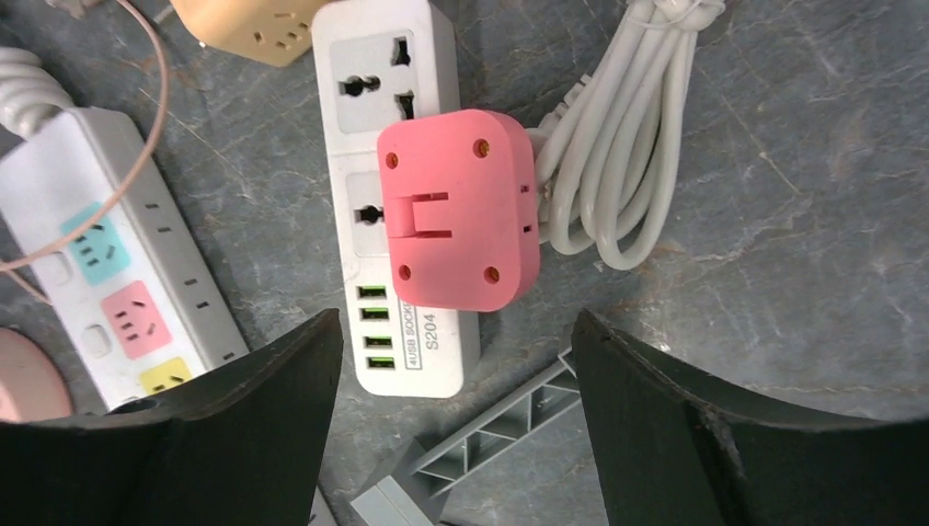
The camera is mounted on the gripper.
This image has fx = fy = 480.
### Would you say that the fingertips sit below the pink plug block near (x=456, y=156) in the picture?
Yes.

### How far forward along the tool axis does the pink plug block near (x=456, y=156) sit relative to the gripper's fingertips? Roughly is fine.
4 cm.

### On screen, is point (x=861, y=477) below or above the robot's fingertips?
Below.

